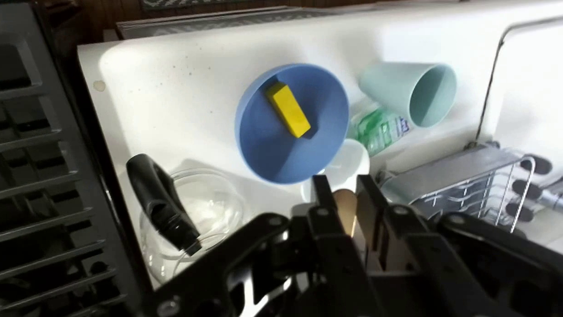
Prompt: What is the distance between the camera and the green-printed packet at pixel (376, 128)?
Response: 0.563 m

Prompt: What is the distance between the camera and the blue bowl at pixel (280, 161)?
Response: 0.504 m

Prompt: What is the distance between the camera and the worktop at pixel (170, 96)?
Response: 0.433 m

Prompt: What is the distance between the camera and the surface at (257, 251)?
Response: 0.104 m

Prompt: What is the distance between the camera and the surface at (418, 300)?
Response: 0.087 m

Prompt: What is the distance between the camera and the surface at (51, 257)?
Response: 0.410 m

